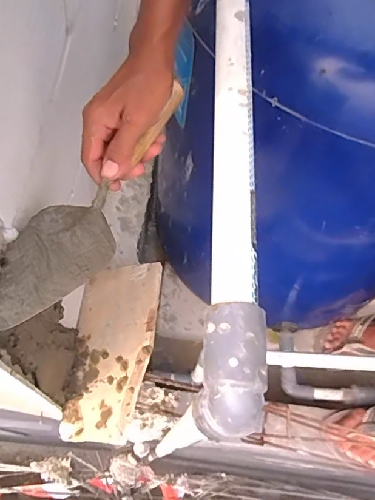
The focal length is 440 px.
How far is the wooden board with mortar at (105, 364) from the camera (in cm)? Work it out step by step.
Edges: (127, 265), (96, 442)
Physical span ~ 33.7 cm
Span in pixels = sqrt((127 - 96)**2 + (442 - 265)**2) = 180 px
Distance from the camera = focal length * physical span / span in pixels = 440 * 33.7 / 180 = 82.4 cm
